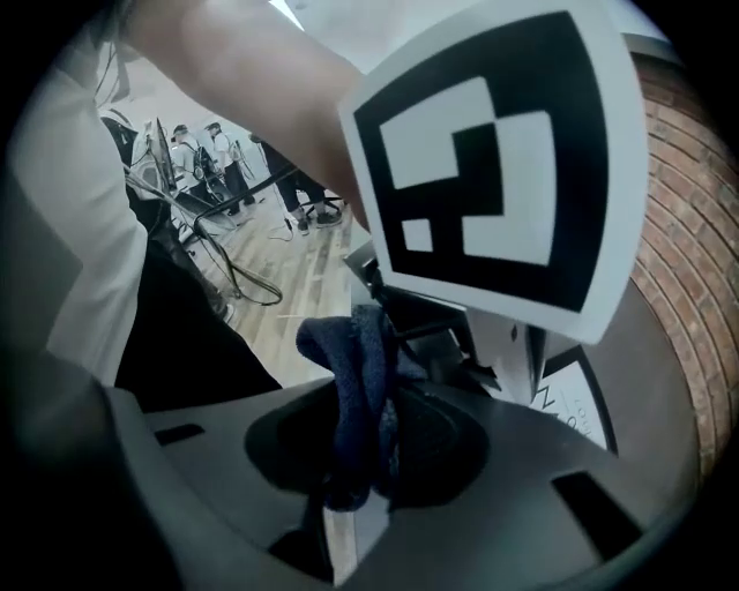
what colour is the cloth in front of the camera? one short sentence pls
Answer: The cloth is dark blue.
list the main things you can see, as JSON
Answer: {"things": ["black and white square marker", "dark blue cloth", "person's bare arm", "white garment", "brick wall", "people in the background", "cables", "plank floor", "grey gripper parts"]}
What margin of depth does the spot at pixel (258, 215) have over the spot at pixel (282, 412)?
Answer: Taking the spot at pixel (282, 412) as the reference, the spot at pixel (258, 215) is farther away by 2.400 m.
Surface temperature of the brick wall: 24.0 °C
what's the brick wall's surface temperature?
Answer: 24.0 °C
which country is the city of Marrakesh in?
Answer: Morocco
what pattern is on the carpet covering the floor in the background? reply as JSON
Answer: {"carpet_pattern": null, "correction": "the floor in the background is not carpeted, it has wood-look planks"}
